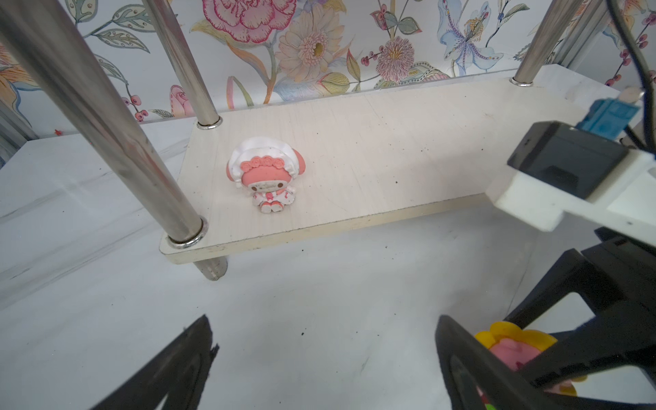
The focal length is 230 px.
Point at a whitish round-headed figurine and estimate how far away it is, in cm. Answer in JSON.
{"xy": [265, 164], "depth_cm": 16.5}
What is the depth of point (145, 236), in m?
0.266
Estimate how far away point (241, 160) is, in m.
0.164
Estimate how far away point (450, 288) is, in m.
0.223
